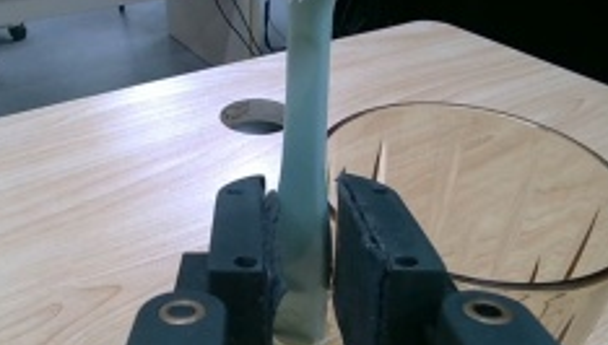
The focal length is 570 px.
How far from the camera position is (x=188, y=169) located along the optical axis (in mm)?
317

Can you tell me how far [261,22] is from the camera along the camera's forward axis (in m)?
1.676

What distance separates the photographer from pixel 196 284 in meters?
0.081

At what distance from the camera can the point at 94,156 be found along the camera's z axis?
12.62 inches

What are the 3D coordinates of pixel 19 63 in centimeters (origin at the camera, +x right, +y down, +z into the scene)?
(-98.6, -37.9, 186.6)

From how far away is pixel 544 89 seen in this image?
1.420 ft

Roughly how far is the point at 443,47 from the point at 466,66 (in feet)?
0.128

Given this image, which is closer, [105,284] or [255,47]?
[105,284]

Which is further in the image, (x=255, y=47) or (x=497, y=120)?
(x=255, y=47)

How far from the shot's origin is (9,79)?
1.760 meters

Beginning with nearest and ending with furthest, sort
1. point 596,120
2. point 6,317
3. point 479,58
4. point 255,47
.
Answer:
point 6,317 < point 596,120 < point 479,58 < point 255,47

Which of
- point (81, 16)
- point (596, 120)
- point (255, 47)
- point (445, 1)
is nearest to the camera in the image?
point (596, 120)

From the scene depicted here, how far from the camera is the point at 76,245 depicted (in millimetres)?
256

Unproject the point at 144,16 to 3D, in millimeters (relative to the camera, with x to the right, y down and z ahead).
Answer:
(-667, -646, 2300)

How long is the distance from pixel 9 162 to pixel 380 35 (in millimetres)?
334

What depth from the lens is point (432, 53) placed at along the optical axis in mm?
484

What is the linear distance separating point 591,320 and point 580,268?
0.040 meters

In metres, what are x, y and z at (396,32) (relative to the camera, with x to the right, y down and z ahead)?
(0.081, -0.126, 0.525)

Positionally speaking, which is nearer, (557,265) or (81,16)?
(557,265)

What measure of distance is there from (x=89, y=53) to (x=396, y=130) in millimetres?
2000

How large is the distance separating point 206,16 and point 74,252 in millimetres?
1671

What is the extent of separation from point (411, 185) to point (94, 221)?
165 millimetres

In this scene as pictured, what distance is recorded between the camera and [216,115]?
37.2cm
